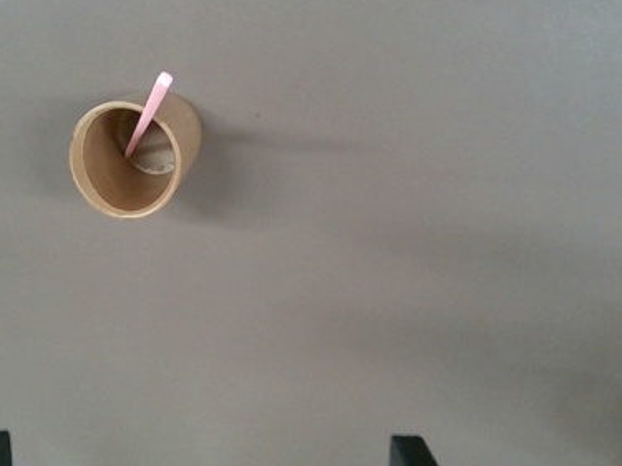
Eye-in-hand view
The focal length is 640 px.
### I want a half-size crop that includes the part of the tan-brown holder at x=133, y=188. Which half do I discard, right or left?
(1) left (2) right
(2) right

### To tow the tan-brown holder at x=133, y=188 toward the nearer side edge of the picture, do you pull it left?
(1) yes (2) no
(1) yes

